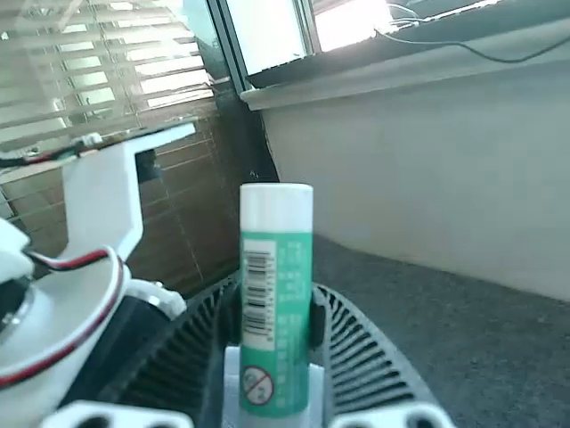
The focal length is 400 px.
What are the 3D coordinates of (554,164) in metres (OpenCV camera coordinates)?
(0.247, -0.048, 0.386)

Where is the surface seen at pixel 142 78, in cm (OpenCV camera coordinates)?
(-22.9, -20.2, 59.9)

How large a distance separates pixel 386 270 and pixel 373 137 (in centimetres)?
19.7

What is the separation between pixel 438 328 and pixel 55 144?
1.772ft

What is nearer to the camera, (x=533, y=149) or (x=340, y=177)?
(x=533, y=149)

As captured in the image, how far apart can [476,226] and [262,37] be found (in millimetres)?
448

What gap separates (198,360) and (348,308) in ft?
0.14

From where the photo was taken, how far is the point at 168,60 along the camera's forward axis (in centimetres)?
61.5

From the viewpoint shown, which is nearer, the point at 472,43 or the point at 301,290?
the point at 301,290

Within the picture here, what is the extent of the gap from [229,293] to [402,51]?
39.5 centimetres

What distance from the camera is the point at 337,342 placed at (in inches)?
3.89

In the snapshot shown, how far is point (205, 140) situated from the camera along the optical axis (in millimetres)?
661

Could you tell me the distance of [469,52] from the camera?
380 mm

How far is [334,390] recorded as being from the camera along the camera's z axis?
0.08 meters

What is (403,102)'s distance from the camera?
48.2 centimetres

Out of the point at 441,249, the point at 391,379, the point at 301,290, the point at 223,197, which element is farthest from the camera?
the point at 223,197

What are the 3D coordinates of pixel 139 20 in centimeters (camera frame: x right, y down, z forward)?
(-22.7, -28.1, 58.4)

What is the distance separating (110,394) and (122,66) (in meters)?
0.60

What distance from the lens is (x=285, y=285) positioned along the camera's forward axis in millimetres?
113

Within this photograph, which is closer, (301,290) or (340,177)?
(301,290)

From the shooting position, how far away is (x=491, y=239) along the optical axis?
47.2cm

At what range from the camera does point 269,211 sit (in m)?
0.11

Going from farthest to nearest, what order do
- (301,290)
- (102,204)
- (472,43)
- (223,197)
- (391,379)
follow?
(223,197), (472,43), (102,204), (301,290), (391,379)
